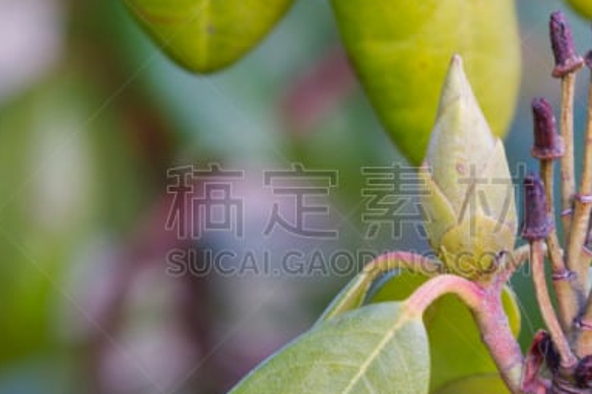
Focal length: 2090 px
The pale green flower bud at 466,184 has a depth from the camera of 25.7 cm.
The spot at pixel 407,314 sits 25.4 cm from the camera.
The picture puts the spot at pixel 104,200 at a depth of 55.1 cm.
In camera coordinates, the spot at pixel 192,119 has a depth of 50.3 cm.
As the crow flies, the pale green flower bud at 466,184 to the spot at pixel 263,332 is 31.4 cm.
